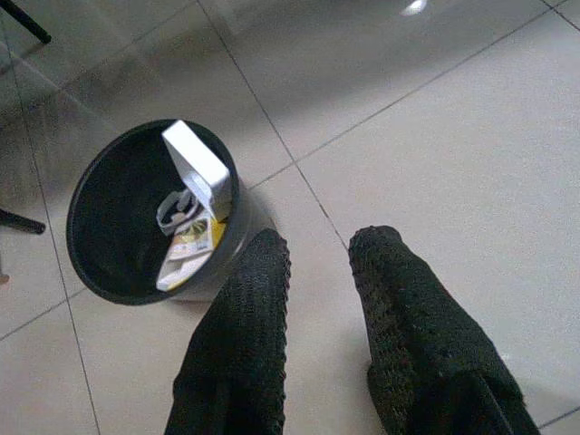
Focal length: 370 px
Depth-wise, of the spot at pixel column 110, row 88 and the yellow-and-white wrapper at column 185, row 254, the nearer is the yellow-and-white wrapper at column 185, row 254.
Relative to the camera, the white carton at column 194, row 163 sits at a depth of 47.1 cm.
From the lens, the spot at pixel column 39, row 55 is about 101.5 cm away.
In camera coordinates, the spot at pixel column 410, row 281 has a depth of 6.8 cm.
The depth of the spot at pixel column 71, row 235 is 50.1 cm.
